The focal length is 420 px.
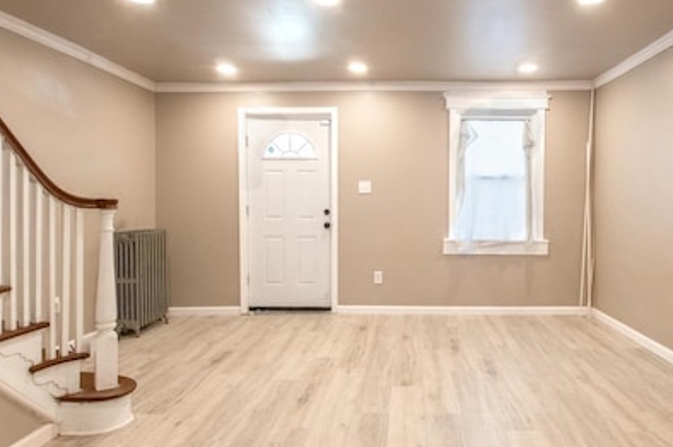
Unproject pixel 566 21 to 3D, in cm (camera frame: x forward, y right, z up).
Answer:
(245, 150, 132)

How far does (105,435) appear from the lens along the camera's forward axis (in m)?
2.43

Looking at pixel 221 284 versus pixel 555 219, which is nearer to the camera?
pixel 555 219

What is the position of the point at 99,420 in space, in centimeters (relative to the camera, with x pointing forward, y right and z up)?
(245, -113, -97)

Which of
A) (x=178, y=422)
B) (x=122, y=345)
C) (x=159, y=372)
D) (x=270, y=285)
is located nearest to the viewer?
(x=178, y=422)

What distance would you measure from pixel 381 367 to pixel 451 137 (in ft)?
7.55

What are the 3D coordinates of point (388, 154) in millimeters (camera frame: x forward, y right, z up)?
(4253, 560, 712)

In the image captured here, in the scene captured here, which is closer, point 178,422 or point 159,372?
point 178,422

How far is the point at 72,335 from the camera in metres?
2.59

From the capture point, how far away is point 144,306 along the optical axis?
4207 mm

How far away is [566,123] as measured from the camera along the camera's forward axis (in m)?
3.86

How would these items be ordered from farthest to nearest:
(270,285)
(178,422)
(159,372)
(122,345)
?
(270,285), (122,345), (159,372), (178,422)

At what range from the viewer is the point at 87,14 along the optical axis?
9.76ft

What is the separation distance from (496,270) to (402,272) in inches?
37.6

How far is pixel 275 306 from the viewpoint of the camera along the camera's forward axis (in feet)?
15.3

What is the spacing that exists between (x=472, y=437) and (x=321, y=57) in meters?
2.95

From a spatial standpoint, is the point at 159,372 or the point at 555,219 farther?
the point at 555,219

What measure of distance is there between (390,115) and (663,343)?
10.1 feet

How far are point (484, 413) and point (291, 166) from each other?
304 centimetres

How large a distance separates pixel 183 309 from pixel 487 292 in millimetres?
3083

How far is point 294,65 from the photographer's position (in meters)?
3.81

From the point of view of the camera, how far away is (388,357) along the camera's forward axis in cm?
319

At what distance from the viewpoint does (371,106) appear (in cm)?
425
